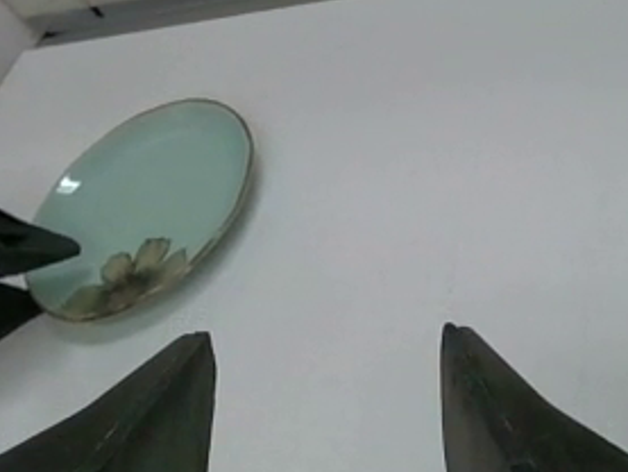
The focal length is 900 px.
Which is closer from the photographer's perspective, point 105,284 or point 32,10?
point 105,284

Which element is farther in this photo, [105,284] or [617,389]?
[105,284]

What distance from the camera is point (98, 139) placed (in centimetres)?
71.6

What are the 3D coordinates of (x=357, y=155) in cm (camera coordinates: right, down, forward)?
(2.9, -5.3, 59.3)

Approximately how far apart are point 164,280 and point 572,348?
0.276 m

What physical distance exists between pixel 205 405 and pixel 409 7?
56.3 centimetres

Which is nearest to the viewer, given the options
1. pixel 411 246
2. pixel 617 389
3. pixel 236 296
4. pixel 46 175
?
pixel 617 389

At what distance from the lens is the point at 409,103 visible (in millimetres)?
599

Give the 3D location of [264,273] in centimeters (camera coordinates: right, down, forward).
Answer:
(-3.1, 2.4, 57.0)

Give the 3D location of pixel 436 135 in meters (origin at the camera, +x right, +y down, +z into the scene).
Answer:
(0.078, -0.064, 0.569)

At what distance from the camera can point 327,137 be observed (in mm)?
619

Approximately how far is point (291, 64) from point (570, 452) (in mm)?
623

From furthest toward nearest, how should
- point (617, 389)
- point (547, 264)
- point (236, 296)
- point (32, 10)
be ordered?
point (32, 10)
point (236, 296)
point (547, 264)
point (617, 389)

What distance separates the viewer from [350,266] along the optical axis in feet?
1.762

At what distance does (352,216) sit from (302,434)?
0.146 metres

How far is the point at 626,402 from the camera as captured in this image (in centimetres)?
40.3

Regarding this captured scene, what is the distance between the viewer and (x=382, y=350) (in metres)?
0.489

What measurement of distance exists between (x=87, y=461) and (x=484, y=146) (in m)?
0.474

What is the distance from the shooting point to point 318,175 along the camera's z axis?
60.0 centimetres

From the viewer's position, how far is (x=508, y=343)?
452 millimetres

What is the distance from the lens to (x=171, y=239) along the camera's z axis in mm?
624

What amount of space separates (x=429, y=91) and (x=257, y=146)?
134 mm
